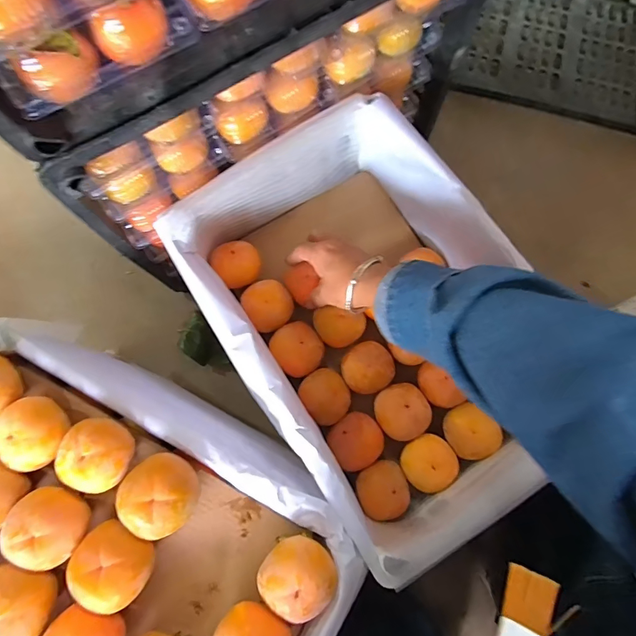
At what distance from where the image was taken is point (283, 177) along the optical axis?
46.2 cm

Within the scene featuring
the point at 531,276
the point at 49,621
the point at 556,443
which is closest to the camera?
the point at 556,443

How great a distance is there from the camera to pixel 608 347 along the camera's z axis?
22.2cm

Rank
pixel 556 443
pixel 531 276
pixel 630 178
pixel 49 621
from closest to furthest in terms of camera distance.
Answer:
pixel 556 443 → pixel 531 276 → pixel 49 621 → pixel 630 178

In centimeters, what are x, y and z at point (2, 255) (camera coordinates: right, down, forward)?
(-51.4, -10.2, 64.6)

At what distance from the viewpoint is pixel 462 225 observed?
428 mm

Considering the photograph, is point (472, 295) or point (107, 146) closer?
point (472, 295)

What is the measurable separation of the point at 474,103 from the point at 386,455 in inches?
24.42

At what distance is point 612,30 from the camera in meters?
0.72

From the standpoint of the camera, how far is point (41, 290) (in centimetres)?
64.4

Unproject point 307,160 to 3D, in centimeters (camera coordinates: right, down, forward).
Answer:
(-1.2, -18.5, 46.4)

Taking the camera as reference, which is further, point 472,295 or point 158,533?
point 158,533

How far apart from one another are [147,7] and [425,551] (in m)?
0.49

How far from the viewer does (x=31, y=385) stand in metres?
0.39

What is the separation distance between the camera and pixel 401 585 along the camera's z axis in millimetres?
343

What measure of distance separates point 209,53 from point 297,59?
85 millimetres

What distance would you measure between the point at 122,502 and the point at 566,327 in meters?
0.36

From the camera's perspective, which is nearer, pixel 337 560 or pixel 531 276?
pixel 531 276

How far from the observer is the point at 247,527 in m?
0.37

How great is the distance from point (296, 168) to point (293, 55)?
0.12 m

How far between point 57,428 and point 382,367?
326mm

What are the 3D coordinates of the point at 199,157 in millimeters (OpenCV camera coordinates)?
(-127, -172, 425)

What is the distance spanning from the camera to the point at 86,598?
316 mm
